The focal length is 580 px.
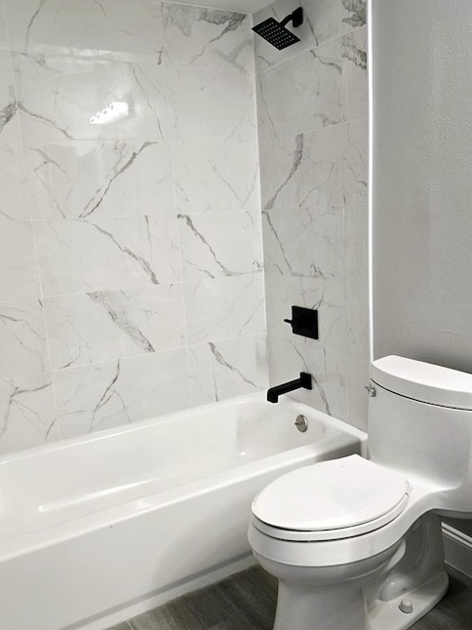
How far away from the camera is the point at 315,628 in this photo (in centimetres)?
161

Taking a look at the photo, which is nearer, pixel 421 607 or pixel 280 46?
pixel 421 607

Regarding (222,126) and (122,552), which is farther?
(222,126)

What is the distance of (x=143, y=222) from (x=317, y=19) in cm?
107

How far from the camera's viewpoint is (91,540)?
5.81 ft

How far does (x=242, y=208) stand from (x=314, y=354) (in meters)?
0.76

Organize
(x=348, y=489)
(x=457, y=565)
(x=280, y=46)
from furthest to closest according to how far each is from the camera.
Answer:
(x=280, y=46), (x=457, y=565), (x=348, y=489)

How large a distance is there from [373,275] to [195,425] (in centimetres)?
105

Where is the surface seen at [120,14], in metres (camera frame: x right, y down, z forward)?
(-0.46, -1.20, 2.35)

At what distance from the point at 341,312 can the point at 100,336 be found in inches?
40.0

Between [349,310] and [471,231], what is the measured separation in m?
0.66

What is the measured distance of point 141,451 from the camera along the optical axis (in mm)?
2495

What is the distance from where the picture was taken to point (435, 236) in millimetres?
1919

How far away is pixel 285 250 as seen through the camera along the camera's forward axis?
2667 mm

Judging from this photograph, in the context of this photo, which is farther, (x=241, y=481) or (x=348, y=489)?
(x=241, y=481)

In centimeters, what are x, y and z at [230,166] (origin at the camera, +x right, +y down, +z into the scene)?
(-2, -68, 268)

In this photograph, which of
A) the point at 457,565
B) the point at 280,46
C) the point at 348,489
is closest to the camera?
the point at 348,489

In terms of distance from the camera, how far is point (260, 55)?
103 inches

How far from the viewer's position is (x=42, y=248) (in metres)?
2.31

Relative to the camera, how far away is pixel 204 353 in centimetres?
272

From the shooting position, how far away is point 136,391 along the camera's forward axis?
2579mm

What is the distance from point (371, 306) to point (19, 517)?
1561 millimetres

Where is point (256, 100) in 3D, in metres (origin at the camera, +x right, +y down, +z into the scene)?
(0.10, -0.99, 2.70)
